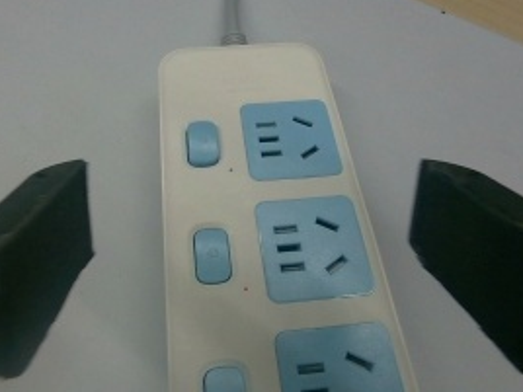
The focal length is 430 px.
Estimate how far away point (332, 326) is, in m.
0.12
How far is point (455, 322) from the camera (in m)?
0.15
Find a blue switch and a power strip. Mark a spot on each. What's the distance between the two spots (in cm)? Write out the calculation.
Blue switch: pixel (213, 262), depth ≈ 13.5 cm
Power strip: pixel (281, 322), depth ≈ 12.6 cm
Gap in the image plane ≈ 2.6 cm
Depth gap = 13.5 − 12.6 = 0.9 cm
Distance = √(gap in the image plane² + depth gap²) = √(2.6² + 0.9²) = 2.8 cm
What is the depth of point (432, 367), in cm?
14.7
